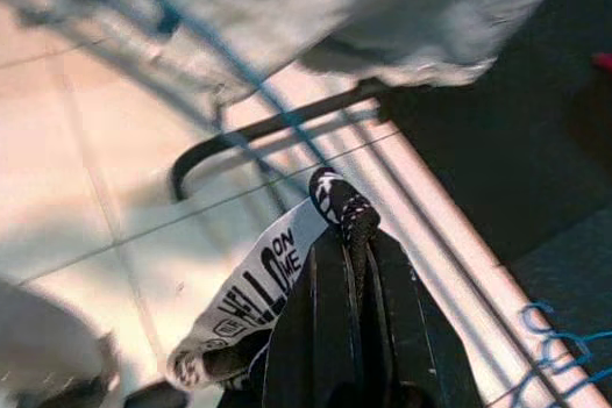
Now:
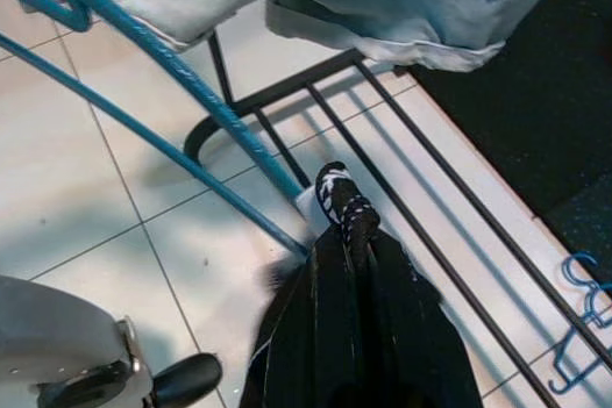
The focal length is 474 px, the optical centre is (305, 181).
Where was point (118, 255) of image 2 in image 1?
[92, 273]
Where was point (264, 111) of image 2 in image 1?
[252, 144]
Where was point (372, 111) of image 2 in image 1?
[355, 153]
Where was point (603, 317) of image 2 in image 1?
[558, 364]
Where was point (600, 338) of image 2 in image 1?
[557, 383]
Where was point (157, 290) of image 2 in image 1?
[128, 312]
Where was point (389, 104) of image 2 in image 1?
[371, 148]
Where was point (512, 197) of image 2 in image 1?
[479, 245]
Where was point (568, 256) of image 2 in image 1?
[528, 304]
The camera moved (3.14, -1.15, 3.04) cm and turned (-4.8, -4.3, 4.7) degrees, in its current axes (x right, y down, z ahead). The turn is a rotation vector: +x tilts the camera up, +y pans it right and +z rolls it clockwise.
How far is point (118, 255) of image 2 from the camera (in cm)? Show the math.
Match in image 1: (92, 273)
Lens distortion: small
Corrected for the turn = (92, 273) rotated by (4.8, 4.3, -4.7) degrees = (142, 245)
Parallax in x = 142 - 118 = 24 px
Pixels from centre = 142 - 305 = -163 px
Depth = (focal length * move right - pixels from centre * move ahead) / parallax = (474 * 3.14 - (-163) * 3.04) / 24 = (1488.36 - (-495.52)) / 24 = 1983.88 / 24 = 82.7 cm
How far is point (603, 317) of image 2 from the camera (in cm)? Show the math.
Match in image 1: (558, 364)
Lens distortion: small
Corrected for the turn = (558, 364) rotated by (4.8, 4.3, -4.7) degrees = (611, 304)
Parallax in y = 304 - 317 = -13 px
Pixels from centre = 304 - 181 = 123 px
Depth = (focal length * move down - pixels from centre * move ahead) / parallax = (474 * (-1.15) - 123 * 3.04) / (-13) = (-545.1 - 373.92) / (-13) = -919.02 / (-13) = 70.7 cm
